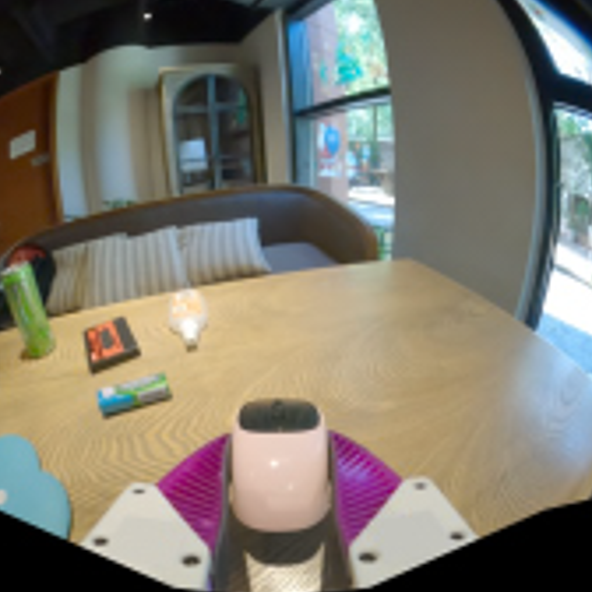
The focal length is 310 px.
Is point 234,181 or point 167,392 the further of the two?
point 234,181

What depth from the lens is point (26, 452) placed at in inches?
7.57

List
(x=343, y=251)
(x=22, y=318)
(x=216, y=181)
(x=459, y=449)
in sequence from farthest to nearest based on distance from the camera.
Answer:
(x=216, y=181)
(x=343, y=251)
(x=22, y=318)
(x=459, y=449)

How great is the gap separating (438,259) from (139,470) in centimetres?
118.1

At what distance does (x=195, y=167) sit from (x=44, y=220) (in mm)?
1571

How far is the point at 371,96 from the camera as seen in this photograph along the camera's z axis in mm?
1348

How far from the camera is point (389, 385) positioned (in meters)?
0.318

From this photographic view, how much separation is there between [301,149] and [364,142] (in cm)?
64.6

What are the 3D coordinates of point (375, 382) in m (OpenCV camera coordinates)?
(0.089, 0.093, 0.324)

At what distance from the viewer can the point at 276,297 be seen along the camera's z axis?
1.722 ft

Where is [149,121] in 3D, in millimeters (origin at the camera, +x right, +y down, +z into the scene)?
(-1257, -1600, 2201)

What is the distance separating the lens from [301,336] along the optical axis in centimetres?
41.4

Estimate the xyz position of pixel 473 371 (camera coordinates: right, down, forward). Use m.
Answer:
(0.224, 0.089, 0.329)

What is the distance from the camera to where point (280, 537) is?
167 mm

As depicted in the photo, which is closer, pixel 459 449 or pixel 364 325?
pixel 459 449

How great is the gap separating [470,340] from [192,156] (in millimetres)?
2379

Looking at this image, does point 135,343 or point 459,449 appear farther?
point 135,343

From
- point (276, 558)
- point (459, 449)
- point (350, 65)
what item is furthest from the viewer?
point (350, 65)

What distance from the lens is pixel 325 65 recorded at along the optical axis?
1.675 metres

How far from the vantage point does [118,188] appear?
225.0cm

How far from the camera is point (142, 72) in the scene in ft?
6.382

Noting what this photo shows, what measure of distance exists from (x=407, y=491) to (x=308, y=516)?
0.047 metres

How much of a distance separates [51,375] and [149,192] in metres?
2.531
